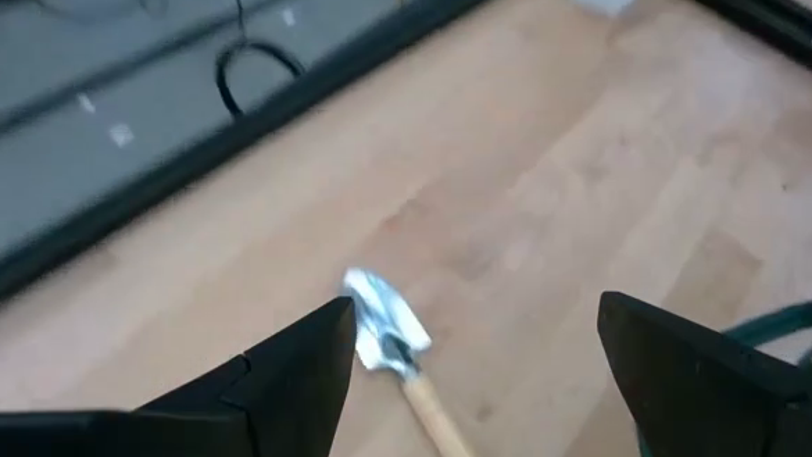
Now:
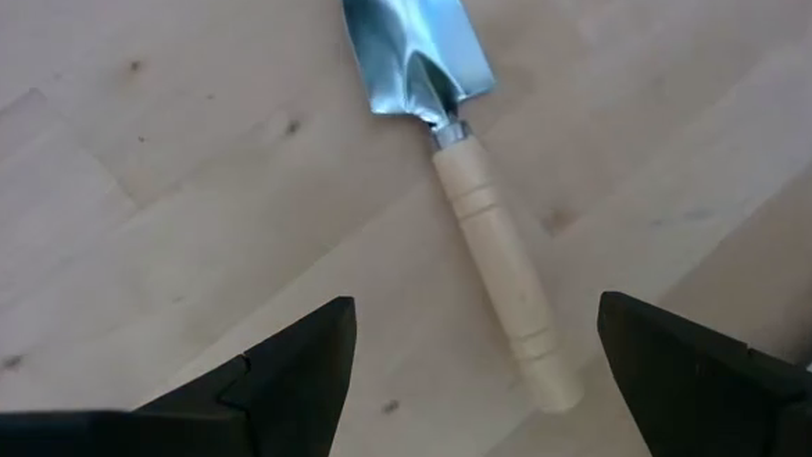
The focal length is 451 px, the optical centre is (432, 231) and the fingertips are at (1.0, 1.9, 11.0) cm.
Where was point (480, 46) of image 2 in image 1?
[421, 324]
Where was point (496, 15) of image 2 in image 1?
[427, 306]
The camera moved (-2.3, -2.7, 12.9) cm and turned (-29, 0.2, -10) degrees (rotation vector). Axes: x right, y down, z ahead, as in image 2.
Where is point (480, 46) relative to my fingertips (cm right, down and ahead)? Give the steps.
In image 1: (421, 324)
Lens distortion: small
Without the rotation = (421, 324) rotated by (29, -0.2, 10) degrees = (423, 88)
Shift in x = 423 - 480 = -57 px
Pixels from centre = 423 - 432 = -9 px
Depth = (focal length · move right - pixels from centre · move ahead) / shift = (451 · (-2.3) - (-9) · 12.9) / (-57) = (-1037.3 - (-116.1)) / (-57) = -921.2 / (-57) = 16.2 cm
Right of the camera = (x - centre x) · depth / focal length = (480 - 432) · 16.2 / 451 = 1.7 cm
Down from the camera = (y - centre y) · depth / focal length = (46 - 231) · 16.2 / 451 = -6.6 cm
From the fingertips = (right, down, depth) - fingertips = (1.7, -6.6, 16.2) - (1.0, 1.9, 11.0) = (0.7, -8.5, 5.2) cm
Between the fingers? no
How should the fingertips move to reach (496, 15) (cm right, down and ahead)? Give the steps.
In image 1: (427, 306)
Lens distortion: small
Without the rotation = (427, 306) rotated by (29, -0.2, 10) degrees = (433, 70)
Shift in x = 433 - 496 = -63 px
Pixels from centre = 433 - 432 = 1 px
Depth = (focal length · move right - pixels from centre · move ahead) / shift = (451 · (-2.3) - 1 · 12.9) / (-63) = (-1037.3 - 12.9) / (-63) = -1050.2 / (-63) = 16.7 cm
Right of the camera = (x - centre x) · depth / focal length = (496 - 432) · 16.7 / 451 = 2.4 cm
Down from the camera = (y - centre y) · depth / focal length = (15 - 231) · 16.7 / 451 = -8.0 cm
From the fingertips = (right, down, depth) - fingertips = (2.4, -8.0, 16.7) - (1.0, 1.9, 11.0) = (1.4, -9.9, 5.7) cm
Between the fingers? no
